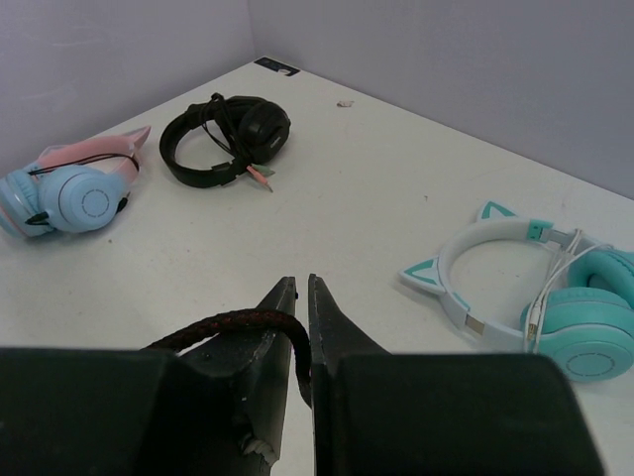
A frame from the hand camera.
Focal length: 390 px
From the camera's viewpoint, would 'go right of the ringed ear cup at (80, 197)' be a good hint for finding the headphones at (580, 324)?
Yes.

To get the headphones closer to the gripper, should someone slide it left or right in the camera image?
Left.

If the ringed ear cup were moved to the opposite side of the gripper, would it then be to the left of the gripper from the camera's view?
No.

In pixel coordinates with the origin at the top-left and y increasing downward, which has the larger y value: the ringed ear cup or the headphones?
The headphones.

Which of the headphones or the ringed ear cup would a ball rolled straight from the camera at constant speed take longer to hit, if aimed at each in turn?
The ringed ear cup.

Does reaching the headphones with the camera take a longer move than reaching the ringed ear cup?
No.

